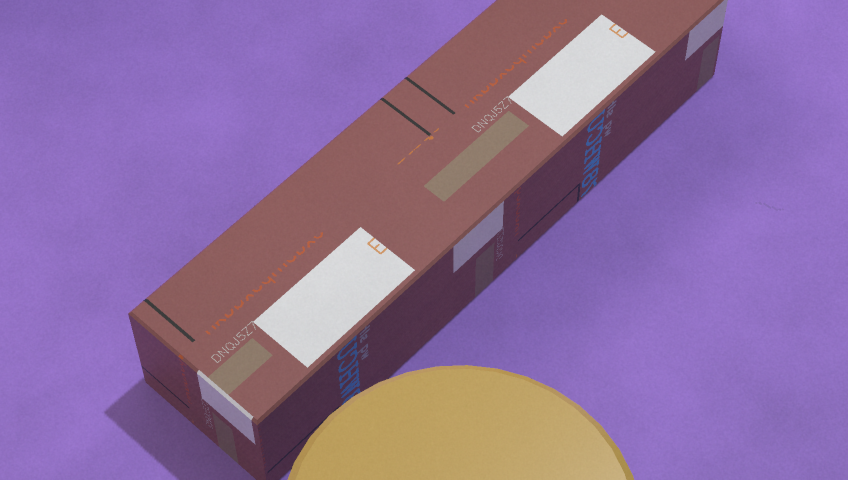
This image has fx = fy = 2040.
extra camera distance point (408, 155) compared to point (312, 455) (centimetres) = 13.2
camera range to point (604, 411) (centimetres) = 55.5
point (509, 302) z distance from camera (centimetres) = 57.4
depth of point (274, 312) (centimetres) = 52.8
